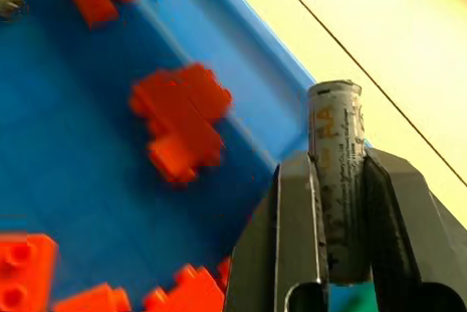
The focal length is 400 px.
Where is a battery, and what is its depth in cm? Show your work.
Pixel: (335, 120)
Endpoints: (331, 81), (350, 282)
Span in pixels = √((350 − 331)² + (282 − 81)²) = 202 px
Physical span ≈ 4.8 cm
Distance from the camera = focal length × physical span ÷ span in pixels = 400 × 4.8 ÷ 202 = 9.5 cm
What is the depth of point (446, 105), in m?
0.283
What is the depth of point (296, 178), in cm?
7.9
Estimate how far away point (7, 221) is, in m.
0.153
